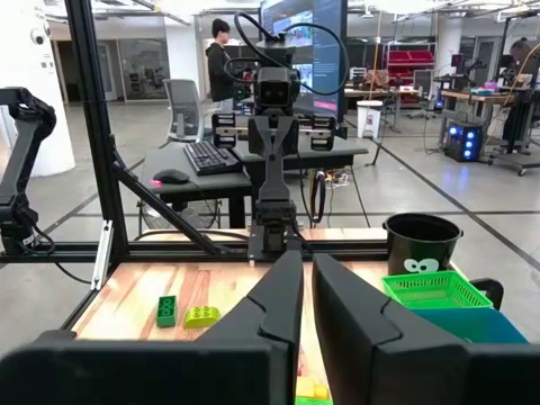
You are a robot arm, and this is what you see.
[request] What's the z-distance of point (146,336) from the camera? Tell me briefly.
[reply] 2.0 ft.
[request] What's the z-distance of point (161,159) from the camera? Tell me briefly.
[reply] 4.8 ft.
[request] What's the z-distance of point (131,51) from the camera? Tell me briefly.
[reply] 17.2 ft.
